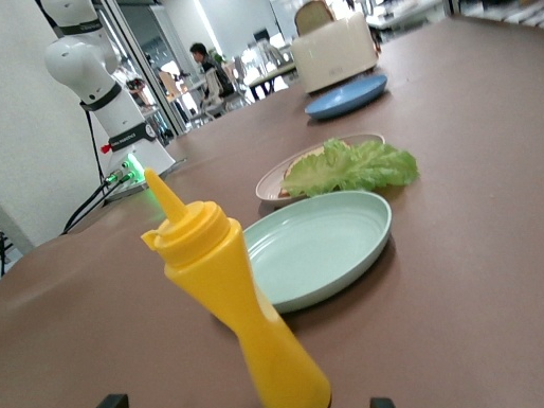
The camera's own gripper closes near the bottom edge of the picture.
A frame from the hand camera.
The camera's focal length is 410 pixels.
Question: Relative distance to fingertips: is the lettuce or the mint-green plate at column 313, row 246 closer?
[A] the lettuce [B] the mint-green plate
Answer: [B] the mint-green plate

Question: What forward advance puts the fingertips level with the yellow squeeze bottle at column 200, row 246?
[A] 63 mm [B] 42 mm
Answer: [B] 42 mm

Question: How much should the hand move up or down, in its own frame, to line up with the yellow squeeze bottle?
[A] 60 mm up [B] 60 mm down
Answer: [A] 60 mm up

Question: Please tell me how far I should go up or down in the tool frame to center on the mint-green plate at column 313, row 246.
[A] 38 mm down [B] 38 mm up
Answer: [B] 38 mm up

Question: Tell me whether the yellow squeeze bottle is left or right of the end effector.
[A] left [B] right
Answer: [A] left

